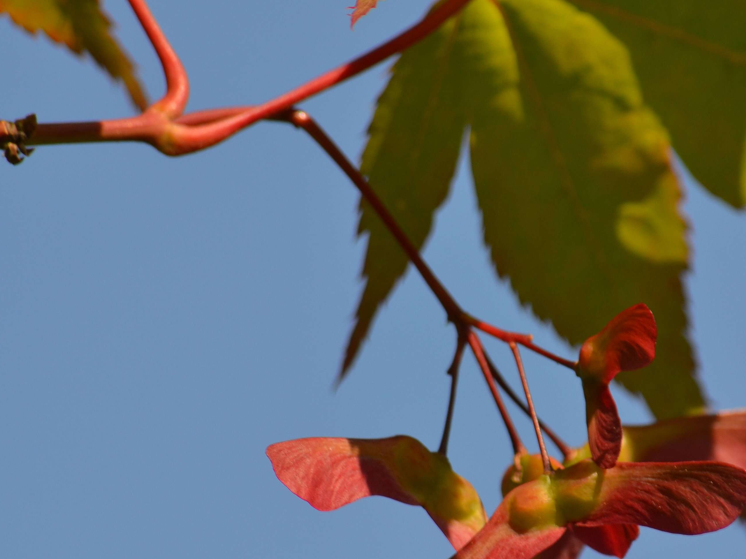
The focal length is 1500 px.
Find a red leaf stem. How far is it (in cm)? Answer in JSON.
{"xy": [531, 409], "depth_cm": 14.8}
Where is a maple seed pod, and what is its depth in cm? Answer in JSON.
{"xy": [606, 368], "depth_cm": 13.6}
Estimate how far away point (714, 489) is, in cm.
13.3
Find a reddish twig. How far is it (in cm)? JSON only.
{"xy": [382, 213], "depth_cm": 15.0}
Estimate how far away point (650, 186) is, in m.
0.17
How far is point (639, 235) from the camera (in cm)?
16.6
